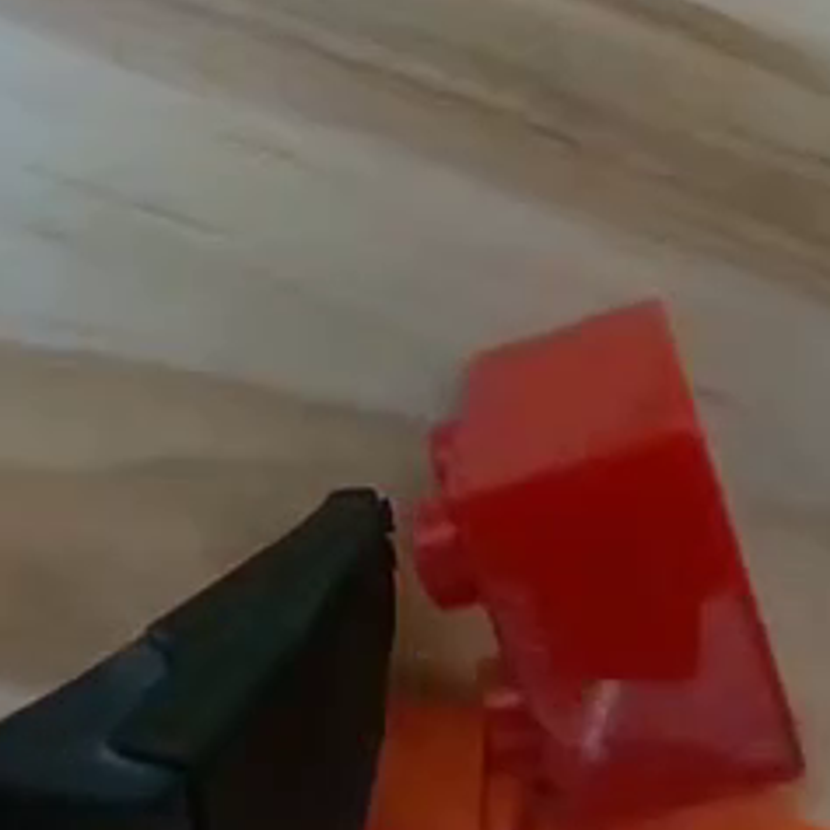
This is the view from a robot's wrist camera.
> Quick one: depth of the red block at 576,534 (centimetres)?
Approx. 9.1 cm.
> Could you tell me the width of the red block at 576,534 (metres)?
Approx. 0.021 m.
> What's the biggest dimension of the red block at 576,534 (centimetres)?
Approx. 4.4 cm.
